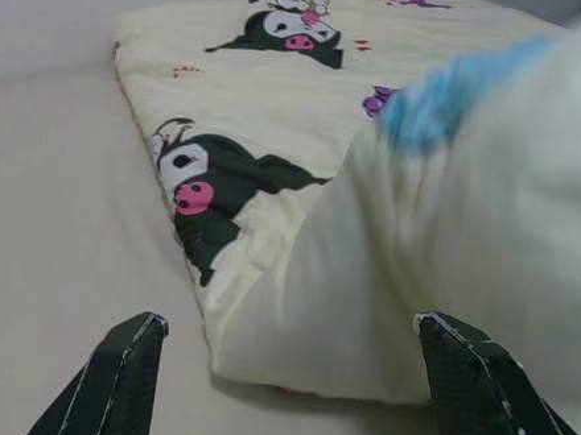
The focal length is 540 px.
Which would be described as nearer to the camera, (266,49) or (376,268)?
(376,268)

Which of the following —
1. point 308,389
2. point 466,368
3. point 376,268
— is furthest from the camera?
point 308,389

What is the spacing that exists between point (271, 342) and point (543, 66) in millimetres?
219

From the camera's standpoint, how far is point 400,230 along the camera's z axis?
29.2 centimetres

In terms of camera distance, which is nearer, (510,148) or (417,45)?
(510,148)

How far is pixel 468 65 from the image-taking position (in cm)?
29.2

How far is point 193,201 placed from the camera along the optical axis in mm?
511

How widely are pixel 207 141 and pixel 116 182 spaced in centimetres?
12.5

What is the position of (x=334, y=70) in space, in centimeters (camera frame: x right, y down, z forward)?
(6.1, -20.9, 78.1)

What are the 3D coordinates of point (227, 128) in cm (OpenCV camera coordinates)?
(-7.1, -10.0, 60.4)

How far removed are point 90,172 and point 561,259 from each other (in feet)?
1.768

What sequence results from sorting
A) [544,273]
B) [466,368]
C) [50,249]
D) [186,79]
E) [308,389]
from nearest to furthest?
[466,368], [544,273], [308,389], [50,249], [186,79]

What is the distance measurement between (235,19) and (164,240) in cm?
50.2

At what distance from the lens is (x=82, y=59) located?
898mm

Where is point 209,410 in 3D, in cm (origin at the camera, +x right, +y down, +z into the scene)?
(-5.8, 13.9, 37.7)

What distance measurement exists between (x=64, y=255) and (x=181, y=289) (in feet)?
0.439

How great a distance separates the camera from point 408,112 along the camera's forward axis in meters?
0.298

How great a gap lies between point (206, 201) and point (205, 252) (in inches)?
2.47

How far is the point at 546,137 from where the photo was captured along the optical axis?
0.246 m

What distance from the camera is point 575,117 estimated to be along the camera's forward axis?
0.805 feet

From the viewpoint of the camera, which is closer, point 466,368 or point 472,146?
point 466,368

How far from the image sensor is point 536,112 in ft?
0.827

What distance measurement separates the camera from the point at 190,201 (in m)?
0.511
